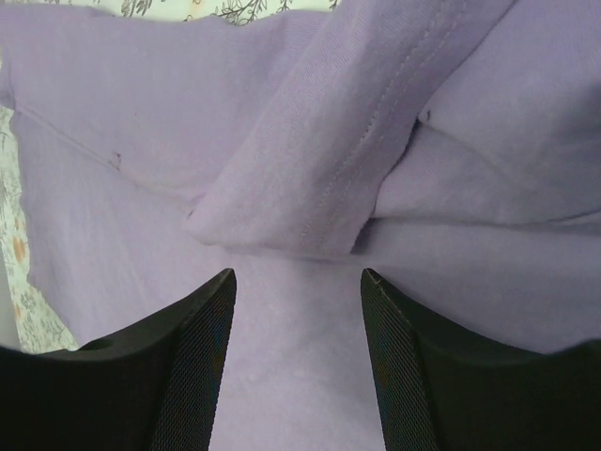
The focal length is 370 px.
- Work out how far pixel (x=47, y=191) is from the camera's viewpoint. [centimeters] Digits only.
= 42.7
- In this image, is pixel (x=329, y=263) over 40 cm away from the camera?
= no
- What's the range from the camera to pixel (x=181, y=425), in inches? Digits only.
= 3.3
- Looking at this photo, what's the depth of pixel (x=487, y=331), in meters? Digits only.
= 0.128
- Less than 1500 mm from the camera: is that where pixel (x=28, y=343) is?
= yes
